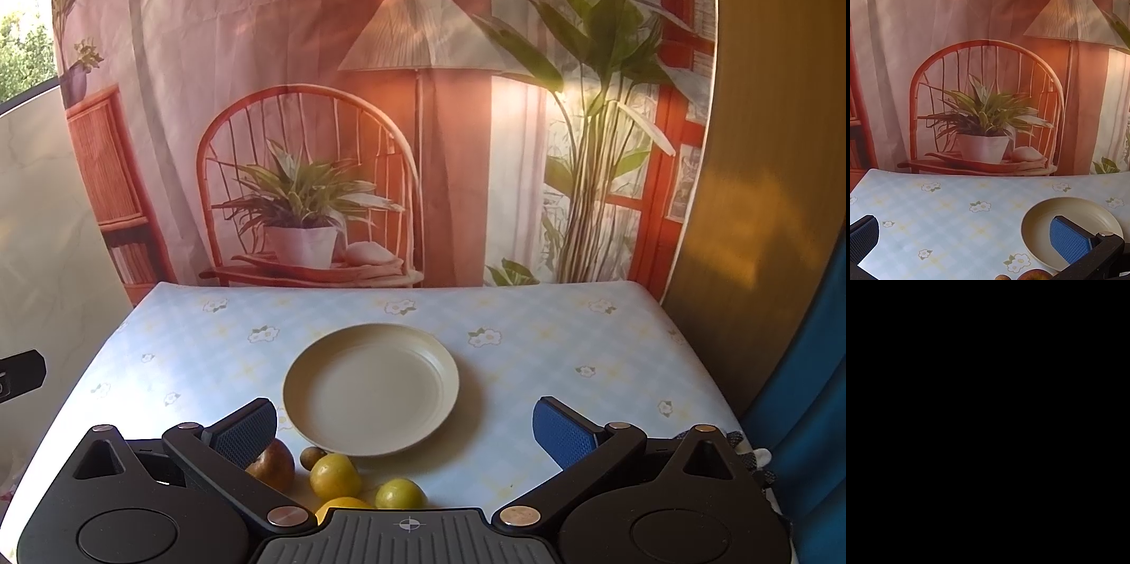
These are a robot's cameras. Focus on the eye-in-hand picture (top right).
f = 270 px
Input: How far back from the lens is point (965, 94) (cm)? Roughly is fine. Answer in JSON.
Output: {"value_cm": 66}
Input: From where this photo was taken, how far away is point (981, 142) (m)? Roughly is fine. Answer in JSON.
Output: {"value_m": 0.72}
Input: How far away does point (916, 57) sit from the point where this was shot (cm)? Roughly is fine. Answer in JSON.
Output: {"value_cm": 62}
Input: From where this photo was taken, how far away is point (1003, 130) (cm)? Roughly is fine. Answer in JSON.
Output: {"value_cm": 70}
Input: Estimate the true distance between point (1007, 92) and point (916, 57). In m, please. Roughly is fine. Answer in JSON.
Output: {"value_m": 0.24}
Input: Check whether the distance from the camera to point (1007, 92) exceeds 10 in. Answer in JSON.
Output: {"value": true}
